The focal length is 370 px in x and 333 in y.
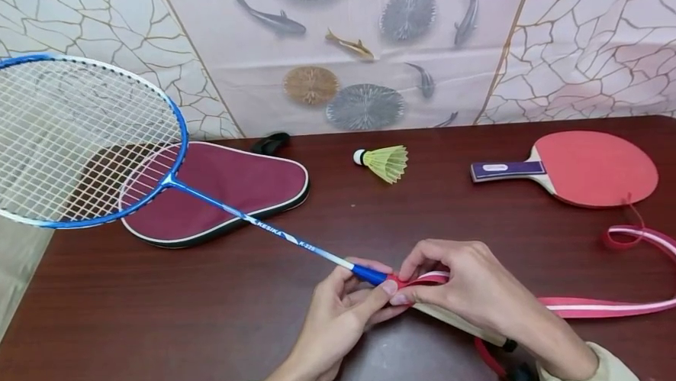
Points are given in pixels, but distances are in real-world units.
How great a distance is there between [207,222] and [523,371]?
45.2cm

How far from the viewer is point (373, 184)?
1.896 ft

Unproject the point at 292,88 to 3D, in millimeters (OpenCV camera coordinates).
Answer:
(-65, -162, 538)

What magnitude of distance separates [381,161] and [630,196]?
1.096 feet

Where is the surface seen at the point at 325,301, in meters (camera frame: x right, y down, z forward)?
(-0.012, 0.121, 0.357)

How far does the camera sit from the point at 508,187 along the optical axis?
1.804 feet

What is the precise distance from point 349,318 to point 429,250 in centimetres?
10.6

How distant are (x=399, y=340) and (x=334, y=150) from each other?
0.347m

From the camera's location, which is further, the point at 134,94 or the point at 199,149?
the point at 199,149

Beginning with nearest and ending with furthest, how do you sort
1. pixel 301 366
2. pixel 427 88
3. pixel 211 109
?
pixel 301 366 → pixel 427 88 → pixel 211 109

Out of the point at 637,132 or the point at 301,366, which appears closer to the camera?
the point at 301,366

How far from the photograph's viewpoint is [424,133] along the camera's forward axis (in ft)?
2.079

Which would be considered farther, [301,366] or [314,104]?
[314,104]

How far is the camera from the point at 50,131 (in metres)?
0.387

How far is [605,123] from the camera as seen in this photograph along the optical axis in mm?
595

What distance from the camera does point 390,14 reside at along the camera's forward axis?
42.7 cm

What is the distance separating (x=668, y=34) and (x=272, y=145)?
0.539 meters

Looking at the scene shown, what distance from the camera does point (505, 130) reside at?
0.619 m

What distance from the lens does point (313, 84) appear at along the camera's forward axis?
0.526 metres

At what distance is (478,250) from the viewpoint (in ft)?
1.103

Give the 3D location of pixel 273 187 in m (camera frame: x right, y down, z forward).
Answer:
(-0.098, -0.005, 0.562)

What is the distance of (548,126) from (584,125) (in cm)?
5.2

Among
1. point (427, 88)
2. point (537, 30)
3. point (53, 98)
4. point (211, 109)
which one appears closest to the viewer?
point (53, 98)
